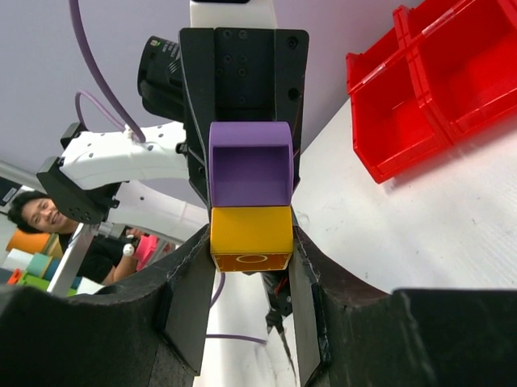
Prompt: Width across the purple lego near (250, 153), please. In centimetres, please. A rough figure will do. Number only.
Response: 3

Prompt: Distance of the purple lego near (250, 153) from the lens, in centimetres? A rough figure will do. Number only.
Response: 13

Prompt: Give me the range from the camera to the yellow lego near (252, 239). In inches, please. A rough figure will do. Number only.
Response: 5

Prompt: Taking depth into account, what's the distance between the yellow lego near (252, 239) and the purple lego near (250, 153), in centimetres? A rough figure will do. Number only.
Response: 4

